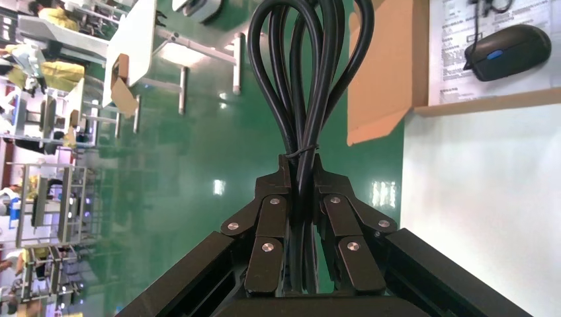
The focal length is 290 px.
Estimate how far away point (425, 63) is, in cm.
44.9
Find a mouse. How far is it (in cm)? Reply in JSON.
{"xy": [511, 51], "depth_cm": 37.1}
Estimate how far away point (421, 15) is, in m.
0.448
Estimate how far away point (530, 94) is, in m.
0.356
